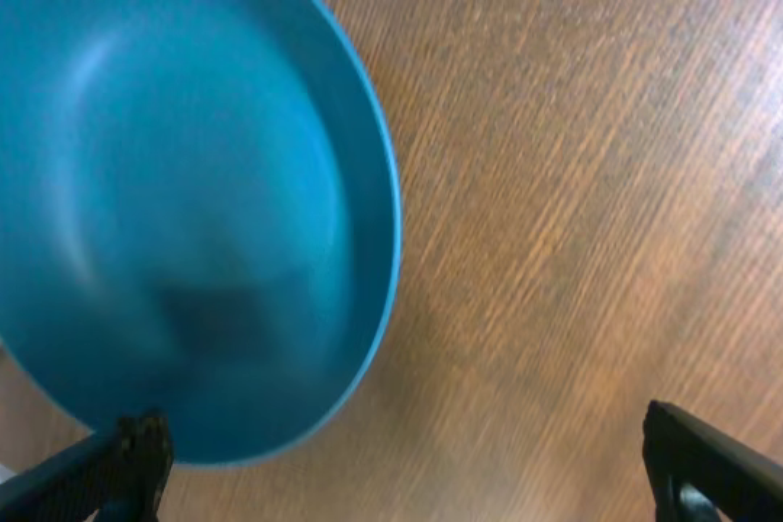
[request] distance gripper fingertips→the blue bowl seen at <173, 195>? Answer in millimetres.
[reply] 174
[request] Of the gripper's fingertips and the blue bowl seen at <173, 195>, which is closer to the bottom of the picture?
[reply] the gripper's fingertips
